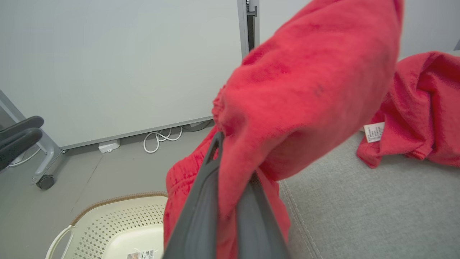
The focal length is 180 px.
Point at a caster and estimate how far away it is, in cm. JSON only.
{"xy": [45, 181], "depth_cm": 71.4}
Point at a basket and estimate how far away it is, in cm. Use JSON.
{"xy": [118, 230], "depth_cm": 52.0}
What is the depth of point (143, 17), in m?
0.569
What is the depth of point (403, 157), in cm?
21.3
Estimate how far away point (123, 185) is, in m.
0.698
